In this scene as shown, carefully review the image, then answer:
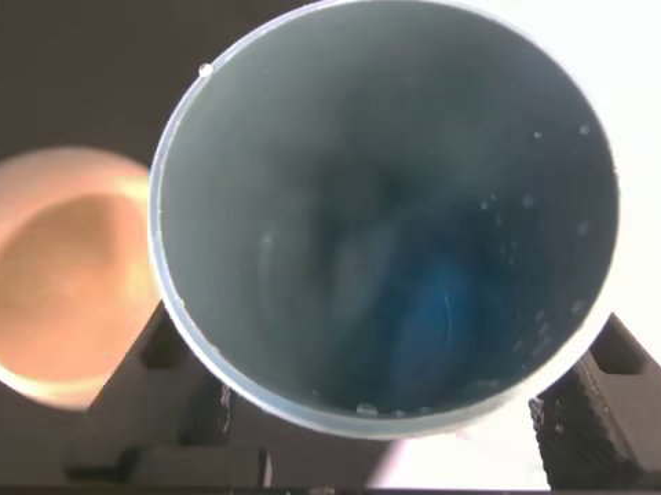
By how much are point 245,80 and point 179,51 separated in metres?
0.212

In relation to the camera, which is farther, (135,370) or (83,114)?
(83,114)

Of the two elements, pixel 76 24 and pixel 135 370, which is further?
pixel 76 24

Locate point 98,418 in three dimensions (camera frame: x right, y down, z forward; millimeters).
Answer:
(-38, 28, 73)

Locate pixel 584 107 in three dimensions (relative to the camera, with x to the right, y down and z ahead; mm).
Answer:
(43, -24, 75)

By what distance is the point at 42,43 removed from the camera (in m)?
0.221

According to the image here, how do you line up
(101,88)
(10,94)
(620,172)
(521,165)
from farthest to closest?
(101,88) → (10,94) → (521,165) → (620,172)

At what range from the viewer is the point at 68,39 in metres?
0.228

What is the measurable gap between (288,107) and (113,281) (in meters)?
0.179

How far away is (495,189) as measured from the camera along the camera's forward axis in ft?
0.352

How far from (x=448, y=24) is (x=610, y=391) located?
2.83 inches

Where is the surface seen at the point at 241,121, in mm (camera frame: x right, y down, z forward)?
(-18, -26, 92)

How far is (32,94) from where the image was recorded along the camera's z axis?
0.220 meters

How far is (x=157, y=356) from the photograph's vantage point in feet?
0.280

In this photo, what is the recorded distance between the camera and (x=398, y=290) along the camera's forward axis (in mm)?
143

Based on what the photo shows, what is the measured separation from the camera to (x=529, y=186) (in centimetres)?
9.5

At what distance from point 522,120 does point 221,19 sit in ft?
0.823

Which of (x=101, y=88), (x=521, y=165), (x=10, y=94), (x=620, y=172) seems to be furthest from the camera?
(x=101, y=88)

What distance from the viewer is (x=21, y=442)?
0.228 meters

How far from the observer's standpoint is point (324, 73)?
0.309 feet

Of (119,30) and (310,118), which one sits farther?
(119,30)

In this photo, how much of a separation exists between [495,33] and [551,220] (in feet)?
0.125

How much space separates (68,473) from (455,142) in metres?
0.099
